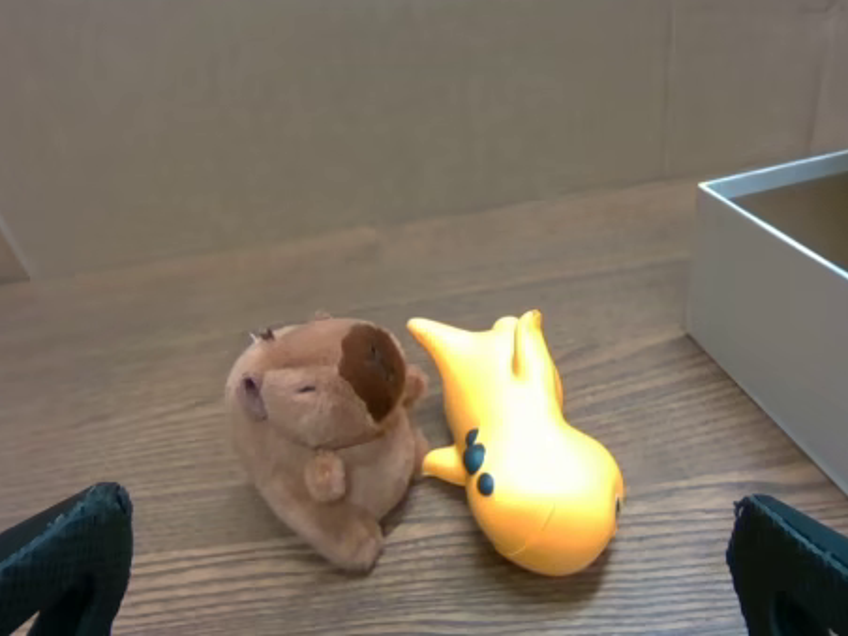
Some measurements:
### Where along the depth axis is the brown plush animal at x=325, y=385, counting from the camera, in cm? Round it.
25 cm

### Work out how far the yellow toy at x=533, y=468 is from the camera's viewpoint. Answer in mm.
238 mm

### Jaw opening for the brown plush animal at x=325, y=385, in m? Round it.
0.10 m

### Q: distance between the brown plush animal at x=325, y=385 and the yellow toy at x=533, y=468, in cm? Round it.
9 cm

